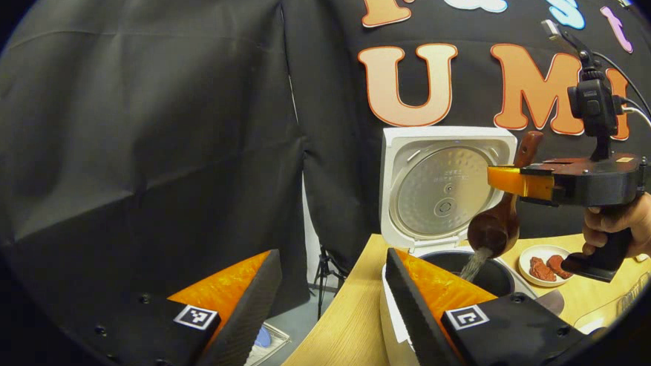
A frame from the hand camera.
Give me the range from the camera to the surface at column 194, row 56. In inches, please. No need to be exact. ~19 in.
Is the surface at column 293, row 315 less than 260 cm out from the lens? Yes.
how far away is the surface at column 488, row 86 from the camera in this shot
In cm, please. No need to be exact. ~53 cm.
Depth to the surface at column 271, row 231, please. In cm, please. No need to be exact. ~81 cm.
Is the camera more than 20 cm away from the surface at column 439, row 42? Yes.
